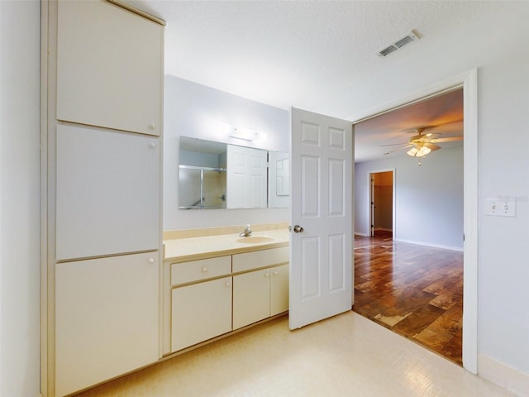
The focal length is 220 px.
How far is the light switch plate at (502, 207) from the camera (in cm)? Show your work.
Edges: (484, 206), (515, 207)
Physical size ≈ 19.7 cm
Size in pixels = √((515 − 484)² + (207 − 206)²) = 31 px
Depth = focal length × physical size / size in pixels = 220 × 19.7 / 31 = 139.8 cm
